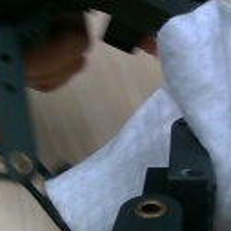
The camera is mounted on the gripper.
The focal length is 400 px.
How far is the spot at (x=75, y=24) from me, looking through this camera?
18.0 centimeters
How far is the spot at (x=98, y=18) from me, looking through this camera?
35.4 centimeters
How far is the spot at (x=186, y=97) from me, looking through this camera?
8.4 centimeters
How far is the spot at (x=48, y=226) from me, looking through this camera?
22.6 centimeters
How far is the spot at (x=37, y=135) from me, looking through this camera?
27.0 centimeters
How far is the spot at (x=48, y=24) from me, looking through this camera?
16.7 centimeters
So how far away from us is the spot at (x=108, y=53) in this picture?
32.4 centimeters
